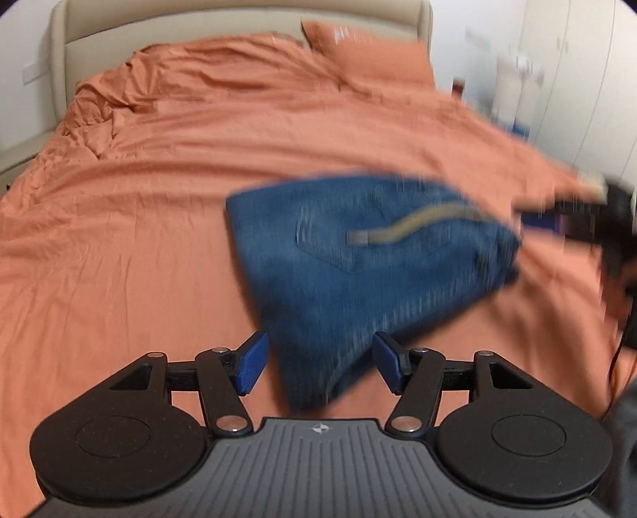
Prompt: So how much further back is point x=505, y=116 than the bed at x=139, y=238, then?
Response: Approximately 109.4 cm

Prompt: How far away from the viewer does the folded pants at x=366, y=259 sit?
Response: Approximately 26.1 cm

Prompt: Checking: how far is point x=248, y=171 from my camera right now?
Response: Approximately 41.6 cm

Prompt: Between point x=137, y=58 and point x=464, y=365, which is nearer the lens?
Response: Point x=464, y=365

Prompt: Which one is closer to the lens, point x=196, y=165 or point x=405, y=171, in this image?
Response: Point x=196, y=165

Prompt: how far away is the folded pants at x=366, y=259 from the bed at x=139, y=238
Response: Approximately 25.6 cm

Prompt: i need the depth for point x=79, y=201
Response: Approximately 32.1 cm

